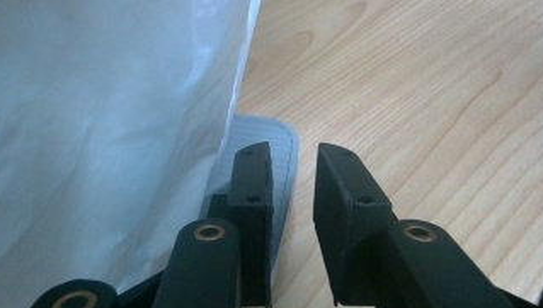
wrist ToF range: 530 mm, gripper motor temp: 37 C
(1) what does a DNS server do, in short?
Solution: Translates domain names into IP addresses
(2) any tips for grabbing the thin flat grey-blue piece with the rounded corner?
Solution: Clear whatever is covering it first, then pinch it by an exposed edge with a light grip.
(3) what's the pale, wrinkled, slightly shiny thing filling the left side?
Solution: It looks like a plastic bag or a sheet of thin plastic.
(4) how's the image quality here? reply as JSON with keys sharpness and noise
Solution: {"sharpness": "soft", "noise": "some visible grain"}
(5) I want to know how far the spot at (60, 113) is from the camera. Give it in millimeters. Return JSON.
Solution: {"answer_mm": 162}
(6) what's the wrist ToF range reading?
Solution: The wrist ToF range reads 530 mm.
